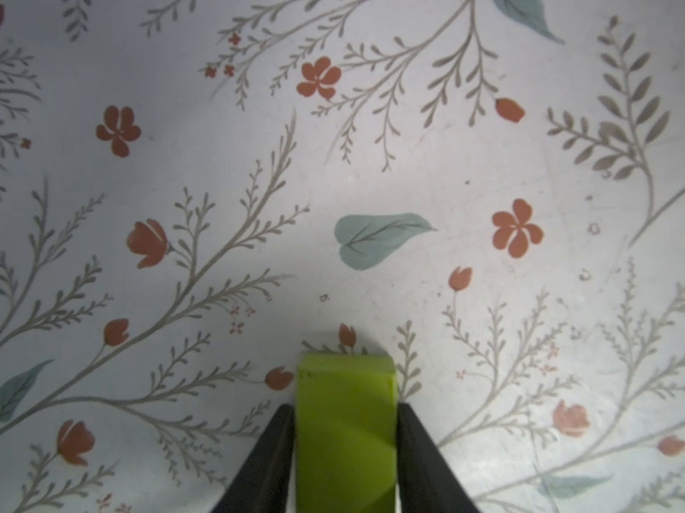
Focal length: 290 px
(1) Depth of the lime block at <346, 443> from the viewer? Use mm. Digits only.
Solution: 84
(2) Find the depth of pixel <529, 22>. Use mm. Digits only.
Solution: 94
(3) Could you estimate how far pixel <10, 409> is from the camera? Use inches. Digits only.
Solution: 4.2
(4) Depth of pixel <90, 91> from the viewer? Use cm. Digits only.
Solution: 10.3
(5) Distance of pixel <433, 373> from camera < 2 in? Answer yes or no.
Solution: no
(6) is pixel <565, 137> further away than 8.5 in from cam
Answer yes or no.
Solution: no
